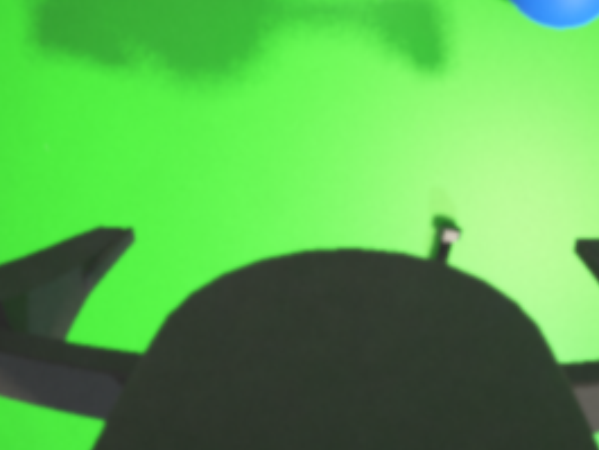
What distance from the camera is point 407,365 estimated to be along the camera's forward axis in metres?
0.035

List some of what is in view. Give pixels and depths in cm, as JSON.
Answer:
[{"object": "bolt", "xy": [448, 238], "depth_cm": 19.3}]

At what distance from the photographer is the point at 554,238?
7.76 inches

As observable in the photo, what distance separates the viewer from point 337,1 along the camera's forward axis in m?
0.174

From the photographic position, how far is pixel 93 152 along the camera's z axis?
210 mm

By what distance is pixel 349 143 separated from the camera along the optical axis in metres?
0.194

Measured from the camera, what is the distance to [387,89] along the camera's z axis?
0.184m

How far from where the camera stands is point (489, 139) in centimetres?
18.6
